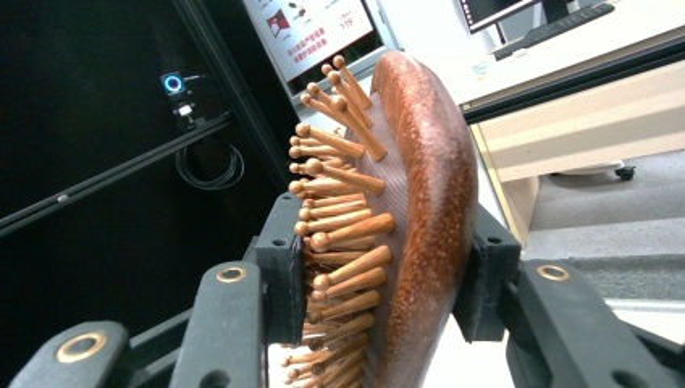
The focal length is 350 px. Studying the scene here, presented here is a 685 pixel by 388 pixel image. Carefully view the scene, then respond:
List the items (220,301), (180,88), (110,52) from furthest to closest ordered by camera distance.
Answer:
(180,88)
(110,52)
(220,301)

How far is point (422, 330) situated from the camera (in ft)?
0.236

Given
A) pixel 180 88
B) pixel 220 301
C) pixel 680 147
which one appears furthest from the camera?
pixel 180 88

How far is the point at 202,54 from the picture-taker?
1.351 meters

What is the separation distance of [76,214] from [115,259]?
186 millimetres

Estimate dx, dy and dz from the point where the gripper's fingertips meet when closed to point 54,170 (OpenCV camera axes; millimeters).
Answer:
(-874, -77, 935)

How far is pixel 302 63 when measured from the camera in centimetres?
150.8

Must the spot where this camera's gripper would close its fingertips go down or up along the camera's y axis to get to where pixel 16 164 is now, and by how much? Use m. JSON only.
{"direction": "up", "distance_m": 0.091}

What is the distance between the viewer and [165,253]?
4.190ft

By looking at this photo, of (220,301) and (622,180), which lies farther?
(622,180)

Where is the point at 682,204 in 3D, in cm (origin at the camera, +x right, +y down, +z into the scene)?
(122.5, 3.8, 125.5)

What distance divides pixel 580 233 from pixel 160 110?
1675 millimetres

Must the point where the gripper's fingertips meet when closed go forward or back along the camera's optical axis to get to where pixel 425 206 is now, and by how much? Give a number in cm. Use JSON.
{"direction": "back", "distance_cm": 4.4}

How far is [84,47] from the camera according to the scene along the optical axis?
1141 mm

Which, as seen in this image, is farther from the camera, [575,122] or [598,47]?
[575,122]

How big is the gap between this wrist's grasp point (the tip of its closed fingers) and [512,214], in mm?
1470

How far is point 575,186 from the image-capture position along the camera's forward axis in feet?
5.392

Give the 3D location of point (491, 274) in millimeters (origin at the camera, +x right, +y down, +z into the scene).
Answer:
(35, 19, 82)

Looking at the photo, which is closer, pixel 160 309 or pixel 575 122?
pixel 575 122

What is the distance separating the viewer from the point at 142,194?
1.235 meters

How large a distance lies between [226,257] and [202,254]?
0.338 ft

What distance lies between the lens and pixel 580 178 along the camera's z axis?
1.684 meters

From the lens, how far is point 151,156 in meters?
1.205

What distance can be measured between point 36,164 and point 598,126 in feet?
5.636

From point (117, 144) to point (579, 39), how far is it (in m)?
1.533

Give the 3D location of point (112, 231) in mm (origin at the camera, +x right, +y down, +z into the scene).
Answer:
(-757, 126, 1152)

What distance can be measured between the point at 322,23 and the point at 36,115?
0.992 metres
